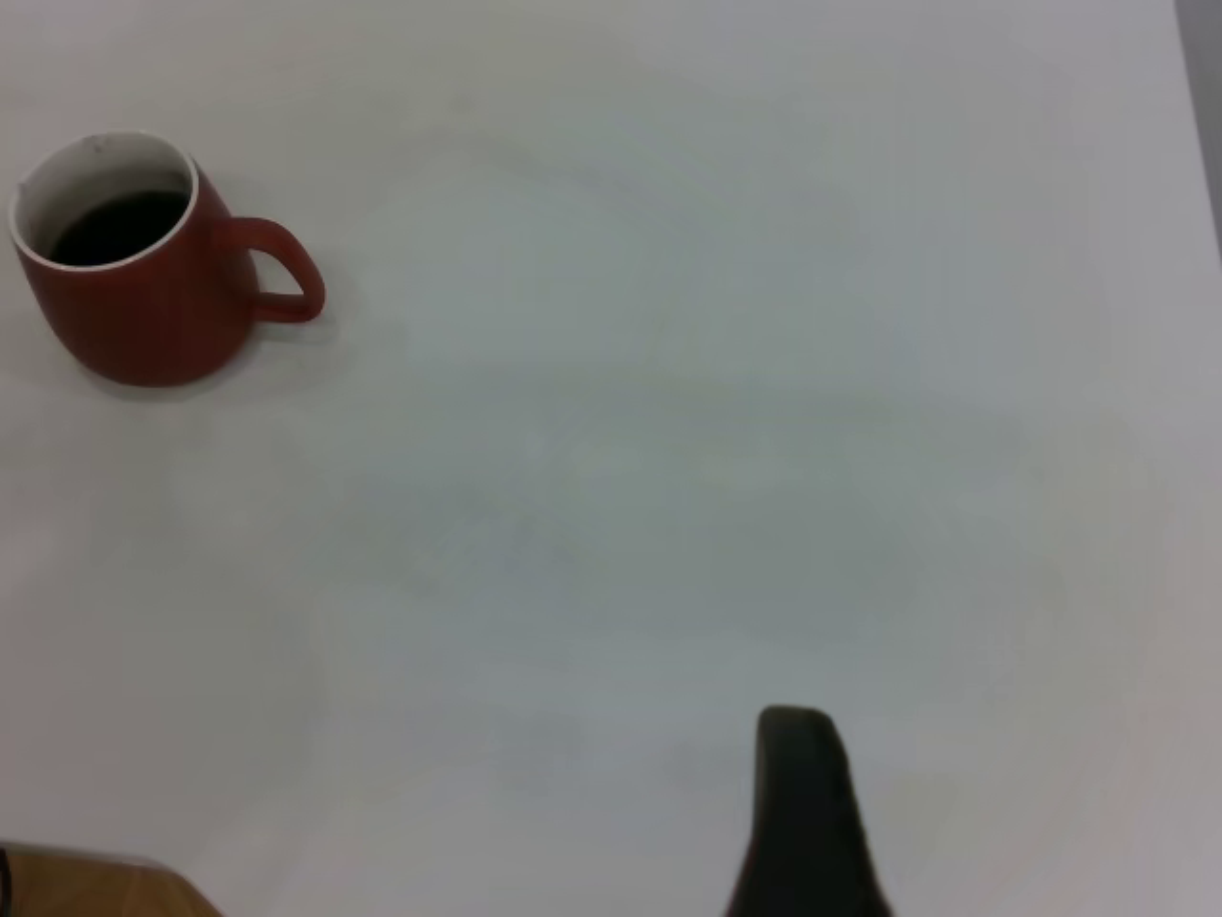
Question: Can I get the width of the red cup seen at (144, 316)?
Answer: 9.2 centimetres

